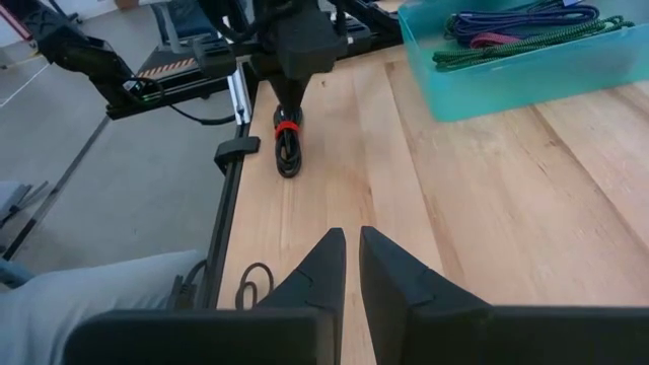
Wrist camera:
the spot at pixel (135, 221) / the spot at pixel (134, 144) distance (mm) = 714
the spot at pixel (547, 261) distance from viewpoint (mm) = 242
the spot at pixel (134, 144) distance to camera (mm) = 2067
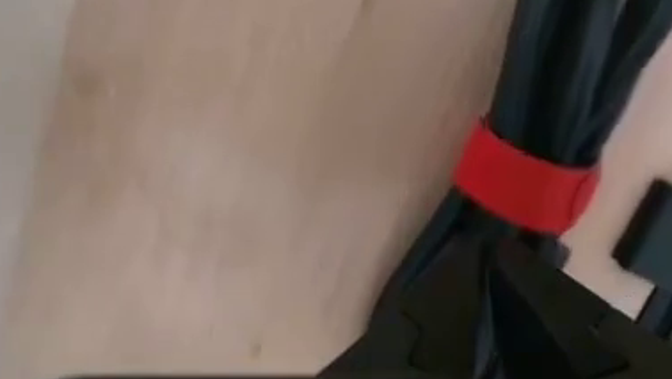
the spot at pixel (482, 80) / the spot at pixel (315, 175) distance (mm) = 43
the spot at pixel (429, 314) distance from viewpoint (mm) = 73
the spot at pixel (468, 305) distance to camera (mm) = 75
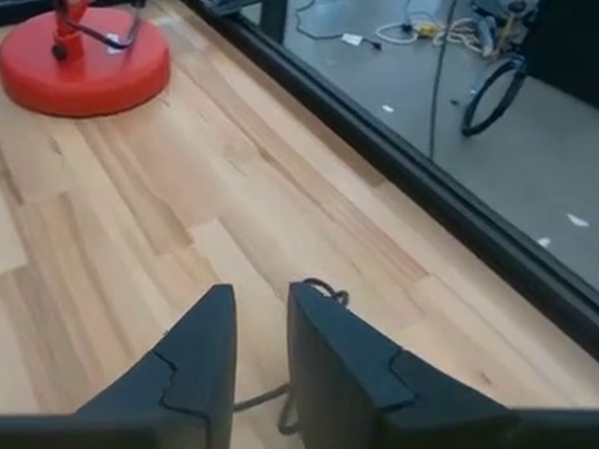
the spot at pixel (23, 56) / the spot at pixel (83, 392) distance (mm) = 297
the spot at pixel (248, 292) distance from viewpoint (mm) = 314
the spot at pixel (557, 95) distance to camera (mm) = 2324
